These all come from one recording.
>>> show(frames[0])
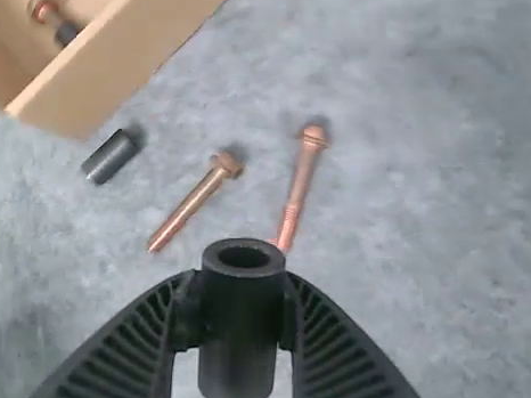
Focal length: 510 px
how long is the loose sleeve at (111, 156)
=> approximately 1.5 inches
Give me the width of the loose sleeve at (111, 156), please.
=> approximately 0.7 inches
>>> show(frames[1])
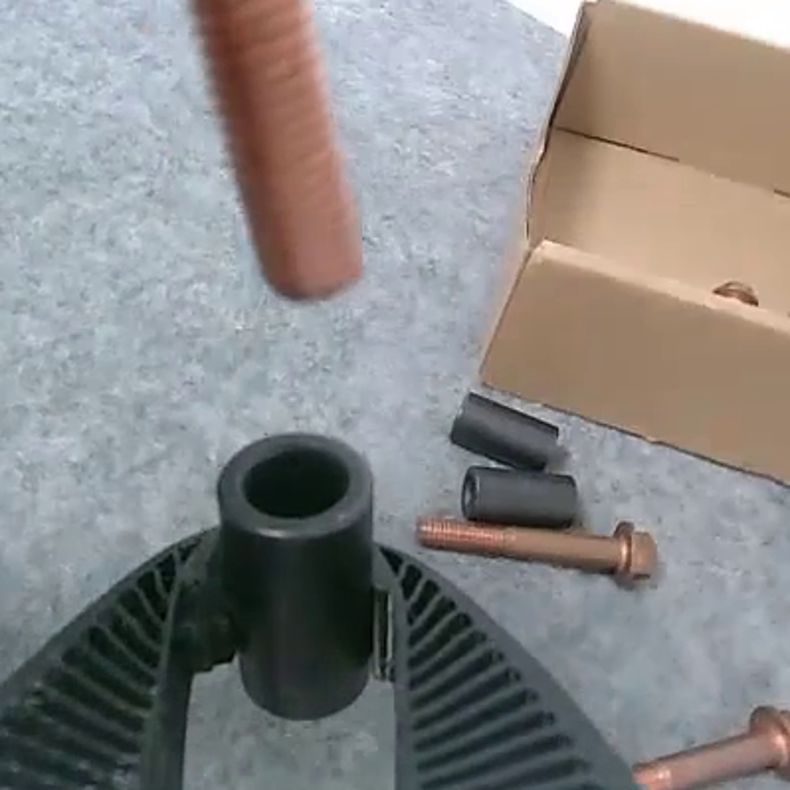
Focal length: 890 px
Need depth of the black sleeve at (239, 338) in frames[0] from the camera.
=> approximately 4.7 inches
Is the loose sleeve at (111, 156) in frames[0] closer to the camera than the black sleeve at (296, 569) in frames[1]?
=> no
